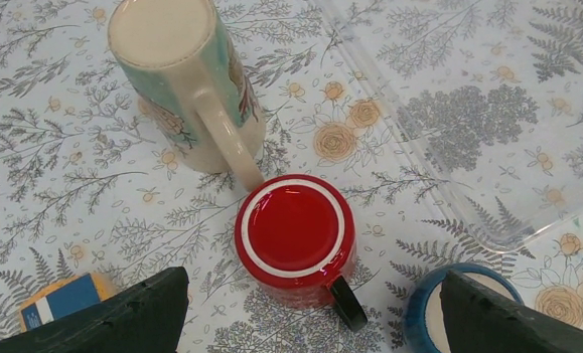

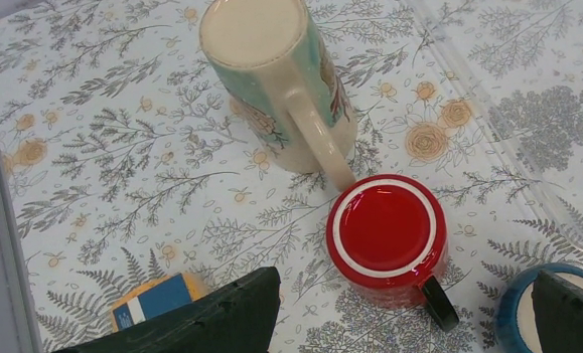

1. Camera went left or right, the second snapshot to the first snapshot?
Right.
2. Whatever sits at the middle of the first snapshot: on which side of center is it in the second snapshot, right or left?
Right.
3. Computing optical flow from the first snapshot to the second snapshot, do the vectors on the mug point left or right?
Right.
